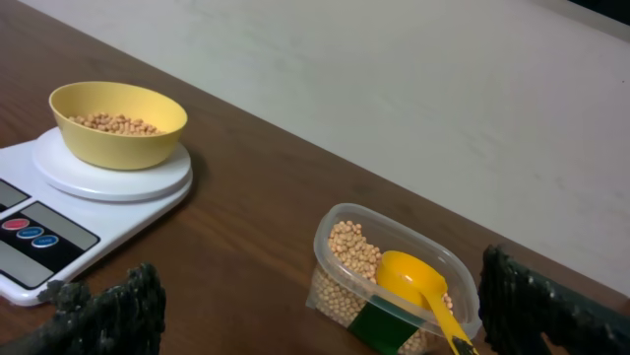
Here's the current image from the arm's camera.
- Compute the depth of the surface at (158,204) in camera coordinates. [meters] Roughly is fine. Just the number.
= 0.31
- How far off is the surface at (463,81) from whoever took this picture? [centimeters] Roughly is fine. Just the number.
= 52
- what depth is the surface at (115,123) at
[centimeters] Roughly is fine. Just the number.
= 33
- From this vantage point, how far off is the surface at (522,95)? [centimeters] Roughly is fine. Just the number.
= 51
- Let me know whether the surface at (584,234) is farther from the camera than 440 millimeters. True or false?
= True
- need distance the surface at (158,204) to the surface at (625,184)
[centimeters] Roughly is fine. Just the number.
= 69
